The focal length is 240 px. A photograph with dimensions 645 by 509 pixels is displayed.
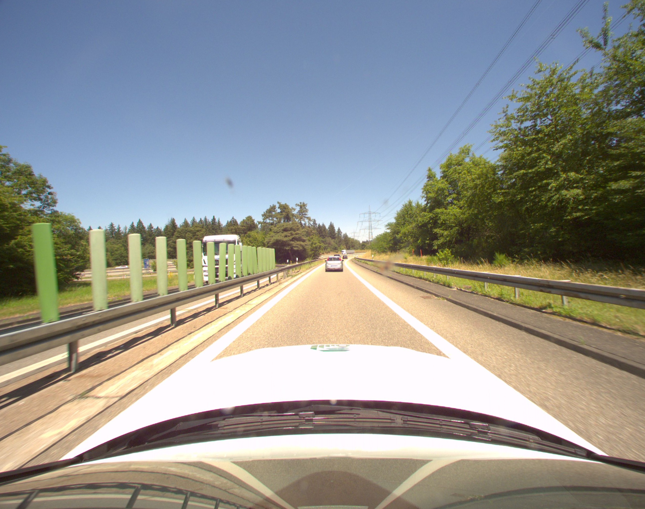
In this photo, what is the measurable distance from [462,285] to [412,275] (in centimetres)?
489

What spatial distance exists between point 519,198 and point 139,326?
21.0m

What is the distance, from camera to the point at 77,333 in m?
3.16

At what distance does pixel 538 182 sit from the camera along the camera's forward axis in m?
13.9

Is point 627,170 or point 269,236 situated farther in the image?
point 269,236

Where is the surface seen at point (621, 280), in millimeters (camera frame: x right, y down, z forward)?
(9782, 889, 8001)

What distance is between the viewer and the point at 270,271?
41.9ft

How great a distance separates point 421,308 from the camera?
674 cm

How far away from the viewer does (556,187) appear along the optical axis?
1209 cm

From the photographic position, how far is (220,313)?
21.1 feet

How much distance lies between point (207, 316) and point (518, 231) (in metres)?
18.9

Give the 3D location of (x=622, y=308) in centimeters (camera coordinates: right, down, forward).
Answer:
(581, 107, 474)

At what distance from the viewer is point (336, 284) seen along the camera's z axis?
40.3ft

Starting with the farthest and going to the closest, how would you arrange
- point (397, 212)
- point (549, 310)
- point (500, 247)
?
point (397, 212), point (500, 247), point (549, 310)

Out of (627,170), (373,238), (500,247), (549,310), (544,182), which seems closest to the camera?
(549,310)

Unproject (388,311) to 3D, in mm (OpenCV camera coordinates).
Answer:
(1658, 1540, 6487)

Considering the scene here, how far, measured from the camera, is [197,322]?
5601 mm

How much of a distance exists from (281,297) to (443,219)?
75.9 ft

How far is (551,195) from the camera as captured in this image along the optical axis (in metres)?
12.1

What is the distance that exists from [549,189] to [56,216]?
38800mm

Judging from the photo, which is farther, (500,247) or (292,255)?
(292,255)

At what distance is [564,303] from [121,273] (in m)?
104
